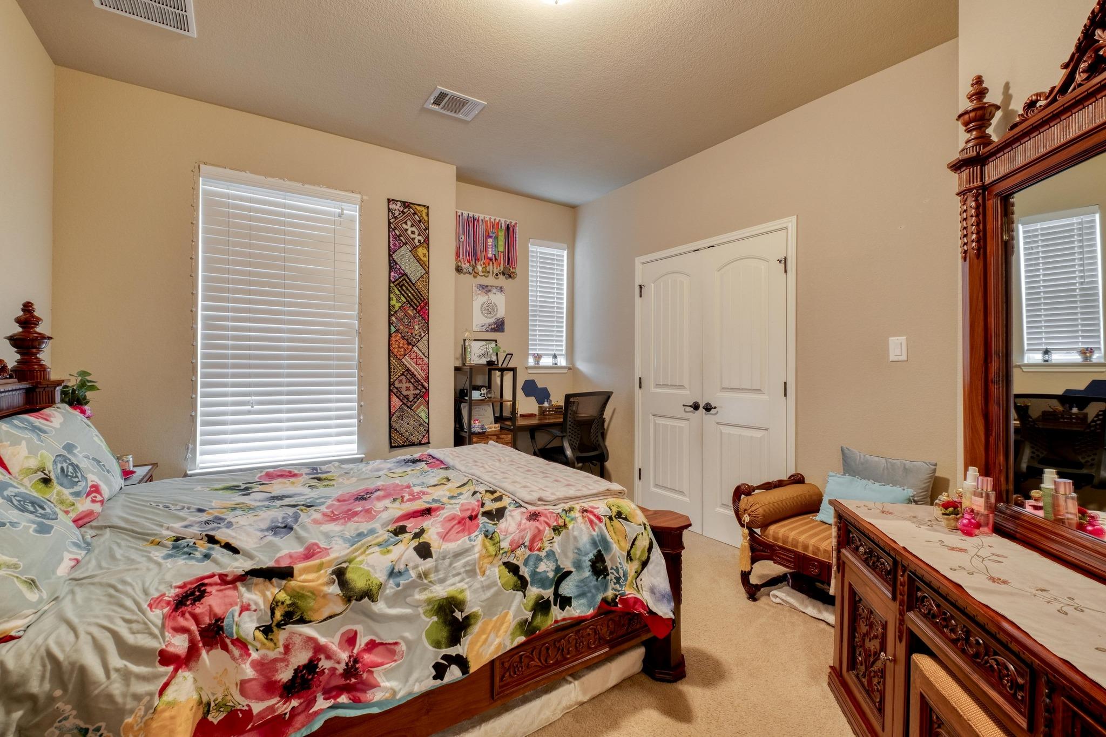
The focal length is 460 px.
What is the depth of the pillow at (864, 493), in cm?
226.1
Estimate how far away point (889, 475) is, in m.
2.20
